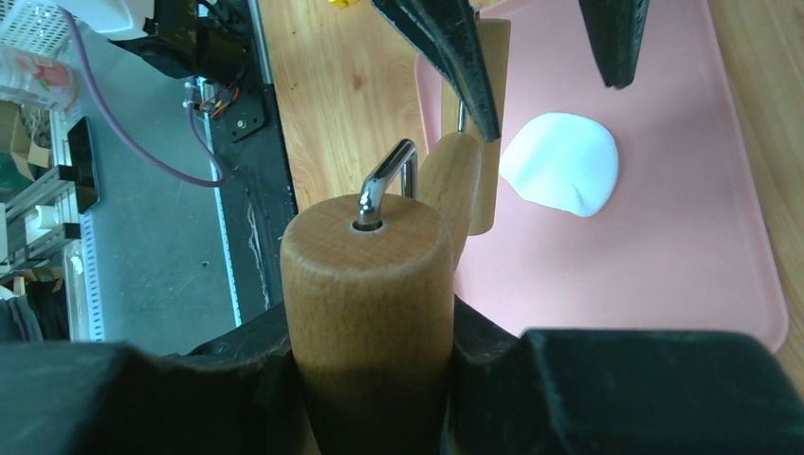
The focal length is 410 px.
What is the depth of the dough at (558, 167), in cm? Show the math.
Physical size ≈ 7.5 cm
Edges: (547, 207), (574, 115)
Size in the image = √((574 - 547)² + (207 - 115)²) = 96 px
Distance from the camera = focal length · physical size / size in the image = 410 · 7.5 / 96 = 32.0 cm
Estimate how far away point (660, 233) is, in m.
0.291
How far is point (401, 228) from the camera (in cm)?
7.9
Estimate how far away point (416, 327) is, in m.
0.072
